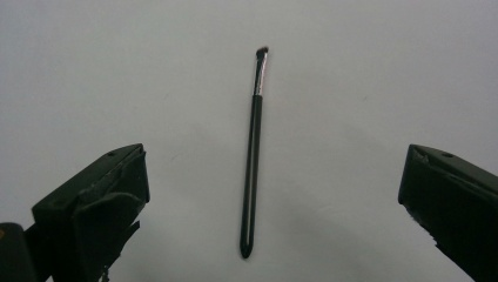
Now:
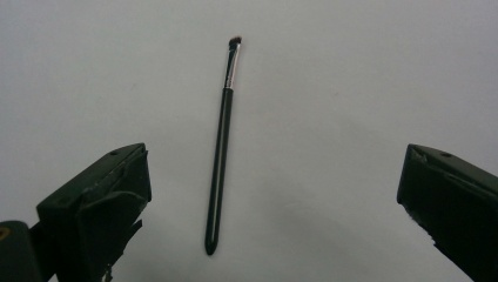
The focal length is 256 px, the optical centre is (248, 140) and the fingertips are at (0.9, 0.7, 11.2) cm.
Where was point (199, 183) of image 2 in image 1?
[231, 187]
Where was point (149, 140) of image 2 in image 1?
[182, 146]
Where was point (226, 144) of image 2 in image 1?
[257, 149]
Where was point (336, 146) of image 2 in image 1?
[369, 148]
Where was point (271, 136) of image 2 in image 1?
[302, 141]
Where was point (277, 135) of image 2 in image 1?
[308, 139]
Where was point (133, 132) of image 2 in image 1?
[166, 138]
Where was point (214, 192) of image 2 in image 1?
[247, 195]
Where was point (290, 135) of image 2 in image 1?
[321, 139]
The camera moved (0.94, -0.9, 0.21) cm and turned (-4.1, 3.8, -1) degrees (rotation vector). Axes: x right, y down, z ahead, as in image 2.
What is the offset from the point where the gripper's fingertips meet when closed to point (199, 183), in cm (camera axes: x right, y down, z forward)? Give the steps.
Same point in image 1: (231, 187)
Lens distortion: small
Without the rotation = (231, 187) rotated by (4.1, -3.8, 1) degrees = (213, 168)
Shift in y = 168 - 183 = -15 px
Pixels from centre = 168 - 140 = 28 px
Depth = (focal length * move down - pixels from centre * move ahead) / shift = (256 * (-0.9) - 28 * 0.21) / (-15) = (-230.4 - 5.88) / (-15) = -236.28 / (-15) = 15.8 cm
Right of the camera = (x - centre x) * depth / focal length = (199 - 248) * 15.8 / 256 = -3.0 cm
Down from the camera = (y - centre y) * depth / focal length = (183 - 140) * 15.8 / 256 = 2.7 cm
Offset = (right, down, depth) - fingertips = (-3.0, 2.7, 15.8) - (0.9, 0.7, 11.2) = (-3.9, 2.0, 4.6) cm
Is that point where the fingertips would close? no
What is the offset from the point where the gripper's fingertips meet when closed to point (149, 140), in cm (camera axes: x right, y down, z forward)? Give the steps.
Same point in image 1: (182, 146)
Lens distortion: small
Without the rotation = (182, 146) rotated by (4.1, -3.8, 1) degrees = (164, 126)
Shift in x = 164 - 149 = 15 px
Pixels from centre = 164 - 248 = -84 px
Depth = (focal length * move right - pixels from centre * move ahead) / shift = (256 * 0.94 - (-84) * 0.21) / 15 = (240.64 - (-17.64)) / 15 = 258.28 / 15 = 17.2 cm
Right of the camera = (x - centre x) * depth / focal length = (149 - 248) * 17.2 / 256 = -6.7 cm
Down from the camera = (y - centre y) * depth / focal length = (140 - 140) * 17.2 / 256 = 0.0 cm
Offset = (right, down, depth) - fingertips = (-6.7, 0.0, 17.2) - (0.9, 0.7, 11.2) = (-7.6, -0.7, 6.0) cm
Is that point where the fingertips would close? no
